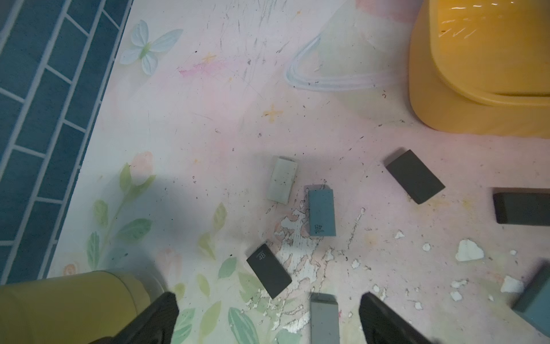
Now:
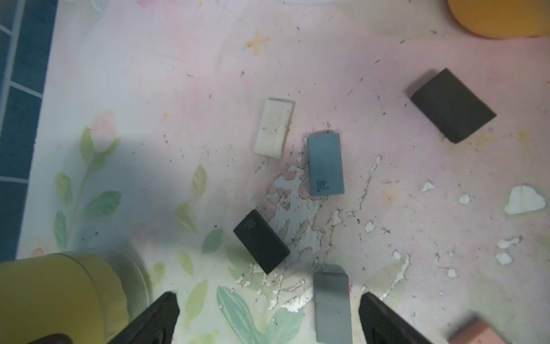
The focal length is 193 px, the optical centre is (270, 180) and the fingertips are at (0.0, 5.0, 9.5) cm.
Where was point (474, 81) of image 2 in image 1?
[430, 160]
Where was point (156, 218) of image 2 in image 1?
[180, 245]
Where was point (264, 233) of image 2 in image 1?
[272, 264]
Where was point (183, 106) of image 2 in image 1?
[210, 155]
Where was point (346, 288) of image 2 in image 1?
[336, 314]
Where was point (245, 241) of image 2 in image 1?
[256, 269]
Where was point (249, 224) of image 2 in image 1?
[260, 256]
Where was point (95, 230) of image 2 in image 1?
[125, 251]
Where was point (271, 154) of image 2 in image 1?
[280, 200]
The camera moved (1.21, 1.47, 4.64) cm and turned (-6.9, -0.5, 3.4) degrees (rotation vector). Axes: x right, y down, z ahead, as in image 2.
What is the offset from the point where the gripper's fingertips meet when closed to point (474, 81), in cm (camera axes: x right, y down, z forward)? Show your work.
Match in image 1: (430, 160)
Lens distortion: small, but non-square pixels can throw off triangulation
Depth ≈ 13.7 cm
Right of the camera ≈ 14.5 cm
Down from the camera ≈ -6.6 cm
Offset = (right, down, depth) − fingertips = (14.5, -6.6, 13.7) − (0.0, 5.0, 9.5) = (14.5, -11.6, 4.2) cm
Would closing now pinch that exact spot? no
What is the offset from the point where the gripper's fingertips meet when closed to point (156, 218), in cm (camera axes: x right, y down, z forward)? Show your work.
Match in image 1: (180, 245)
Lens distortion: small
Corrected for the turn = (180, 245) rotated by (6.9, 0.5, -3.4) degrees = (188, 225)
Parallax in x = 188 − 156 = 32 px
Pixels from centre = 188 − 270 = -82 px
Depth = (focal length × move right − pixels from centre × move ahead) / parallax = (193 × 1.21 − (-82) × 4.64) / 32 = (233.53 − (-380.48)) / 32 = 614.01 / 32 = 19.2 cm
Right of the camera ≈ -11.3 cm
Down from the camera ≈ 3.6 cm
Offset = (right, down, depth) − fingertips = (-11.3, 3.6, 19.2) − (0.0, 5.0, 9.5) = (-11.3, -1.4, 9.7) cm
Would closing now pinch that exact spot? no
